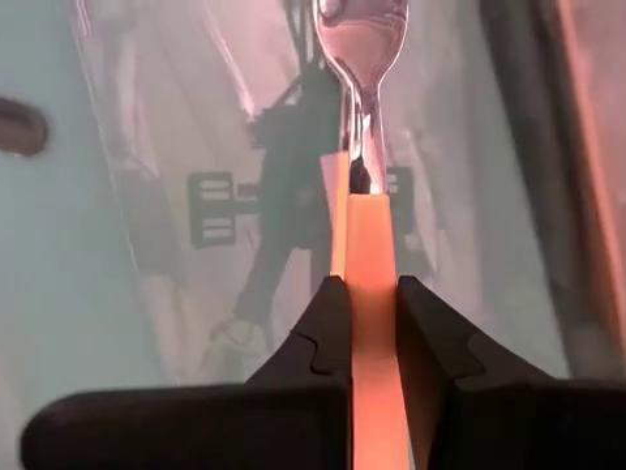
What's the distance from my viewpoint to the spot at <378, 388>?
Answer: That's 9.5 cm.
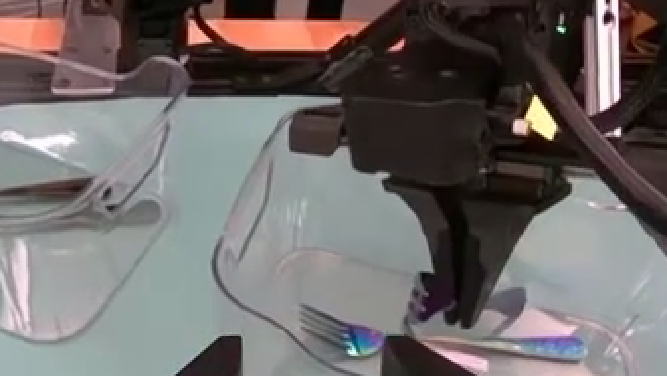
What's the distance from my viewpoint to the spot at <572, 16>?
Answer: That's 27.5 cm.
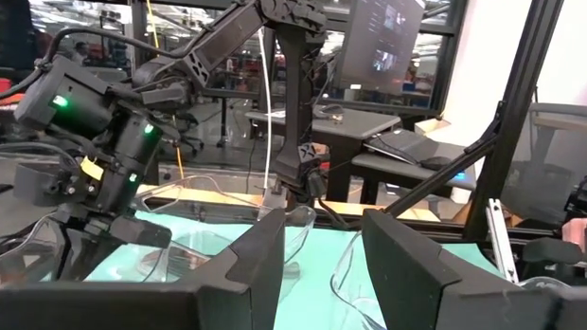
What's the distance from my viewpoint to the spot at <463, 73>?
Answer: That's 317.8 cm.
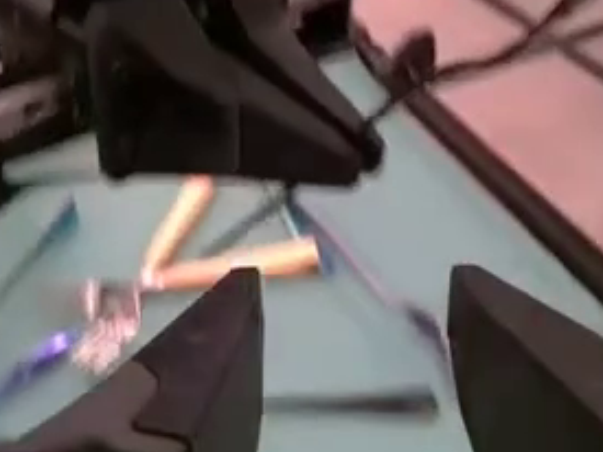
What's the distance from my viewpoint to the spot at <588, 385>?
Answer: That's 7.1 cm.
